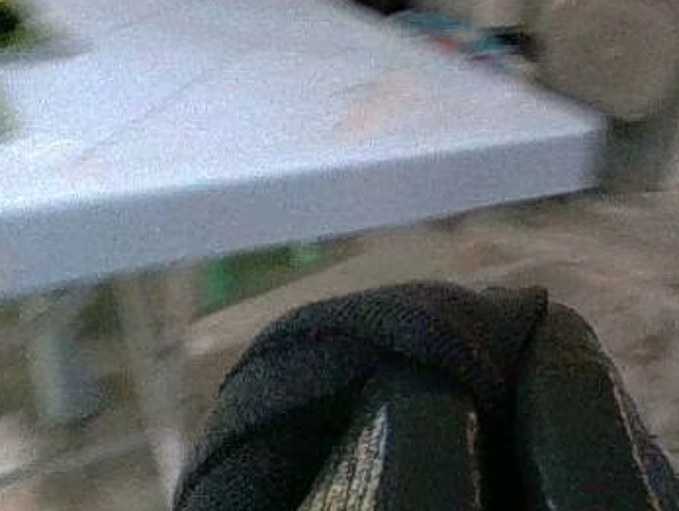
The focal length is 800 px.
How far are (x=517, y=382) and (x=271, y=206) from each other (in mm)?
340

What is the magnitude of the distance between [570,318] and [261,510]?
4.0cm

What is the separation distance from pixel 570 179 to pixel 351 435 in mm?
457

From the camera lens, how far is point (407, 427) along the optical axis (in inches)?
2.75

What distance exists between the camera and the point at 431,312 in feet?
0.26

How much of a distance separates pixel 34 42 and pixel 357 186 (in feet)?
0.93

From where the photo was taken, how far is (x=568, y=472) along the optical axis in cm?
6.4

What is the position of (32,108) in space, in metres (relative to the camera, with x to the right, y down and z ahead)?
(-0.168, -0.080, 0.456)

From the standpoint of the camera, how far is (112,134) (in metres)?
0.43

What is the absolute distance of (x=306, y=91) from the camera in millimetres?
525

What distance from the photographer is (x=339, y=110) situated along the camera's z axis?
0.49 m

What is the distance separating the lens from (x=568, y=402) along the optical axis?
0.07 m

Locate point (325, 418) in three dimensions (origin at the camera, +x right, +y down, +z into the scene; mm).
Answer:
(-1, 16, 78)

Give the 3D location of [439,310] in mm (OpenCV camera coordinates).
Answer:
(10, 6, 80)

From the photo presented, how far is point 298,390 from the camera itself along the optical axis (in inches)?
3.16

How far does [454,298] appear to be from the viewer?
84 mm
